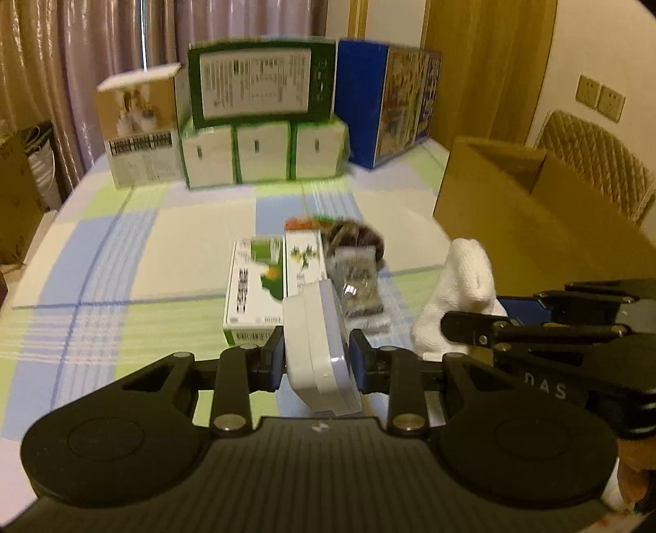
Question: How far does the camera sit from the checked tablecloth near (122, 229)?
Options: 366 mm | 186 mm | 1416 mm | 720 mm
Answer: 366 mm

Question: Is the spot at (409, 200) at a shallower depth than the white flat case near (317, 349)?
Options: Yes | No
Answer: No

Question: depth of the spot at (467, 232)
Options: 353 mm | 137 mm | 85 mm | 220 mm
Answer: 353 mm

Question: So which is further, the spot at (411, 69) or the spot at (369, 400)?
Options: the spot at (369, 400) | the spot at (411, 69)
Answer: the spot at (411, 69)

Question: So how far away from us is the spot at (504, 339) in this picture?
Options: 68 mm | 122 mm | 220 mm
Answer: 122 mm

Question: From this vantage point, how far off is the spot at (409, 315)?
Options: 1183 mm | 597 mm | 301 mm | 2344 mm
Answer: 301 mm

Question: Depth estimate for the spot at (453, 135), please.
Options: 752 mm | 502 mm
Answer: 752 mm

